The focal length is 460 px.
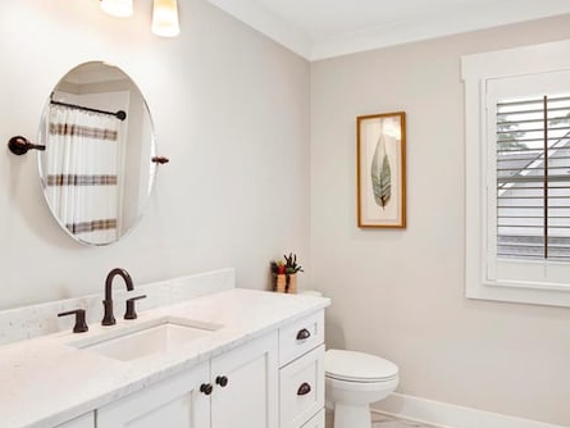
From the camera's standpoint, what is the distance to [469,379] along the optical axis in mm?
2774

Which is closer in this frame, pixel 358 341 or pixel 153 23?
pixel 153 23

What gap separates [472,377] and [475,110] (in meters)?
1.61

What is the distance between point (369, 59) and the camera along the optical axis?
306cm

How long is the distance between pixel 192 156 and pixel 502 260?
1858 millimetres

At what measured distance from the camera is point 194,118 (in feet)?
7.38

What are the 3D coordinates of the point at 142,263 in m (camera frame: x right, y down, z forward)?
(-0.61, 0.21, 1.98)

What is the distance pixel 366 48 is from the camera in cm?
305

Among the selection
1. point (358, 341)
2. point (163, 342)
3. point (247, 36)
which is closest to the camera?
point (163, 342)

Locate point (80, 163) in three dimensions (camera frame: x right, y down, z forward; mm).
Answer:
(-760, -189, 1708)

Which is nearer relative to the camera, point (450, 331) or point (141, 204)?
point (141, 204)

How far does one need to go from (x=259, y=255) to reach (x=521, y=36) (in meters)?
2.00

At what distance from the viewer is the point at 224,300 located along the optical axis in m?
2.14

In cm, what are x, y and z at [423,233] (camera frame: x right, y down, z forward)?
(89, 13, 291)

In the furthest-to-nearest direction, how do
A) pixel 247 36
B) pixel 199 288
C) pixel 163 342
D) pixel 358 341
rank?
pixel 358 341 → pixel 247 36 → pixel 199 288 → pixel 163 342

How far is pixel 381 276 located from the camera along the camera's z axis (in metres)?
3.05

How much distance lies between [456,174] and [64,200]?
85.8 inches

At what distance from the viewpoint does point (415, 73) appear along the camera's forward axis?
2.91 meters

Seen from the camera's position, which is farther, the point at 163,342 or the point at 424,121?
the point at 424,121

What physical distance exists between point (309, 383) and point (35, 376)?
1.20m

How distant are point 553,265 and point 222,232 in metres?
1.84

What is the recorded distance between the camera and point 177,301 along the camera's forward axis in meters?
2.09

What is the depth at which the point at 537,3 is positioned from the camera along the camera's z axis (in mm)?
2528
